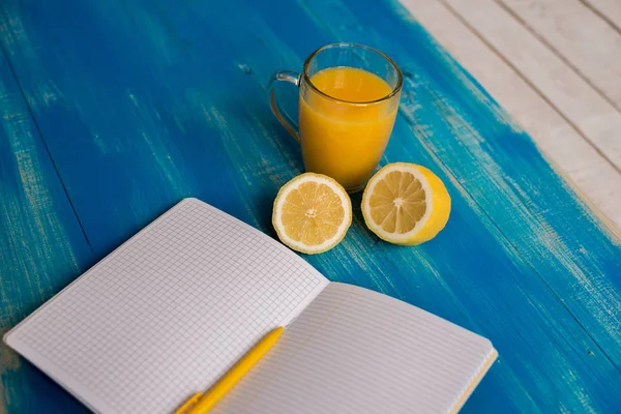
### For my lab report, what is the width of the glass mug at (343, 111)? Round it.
10cm

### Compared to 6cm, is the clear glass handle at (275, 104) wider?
no

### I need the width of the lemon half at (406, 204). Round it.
6cm

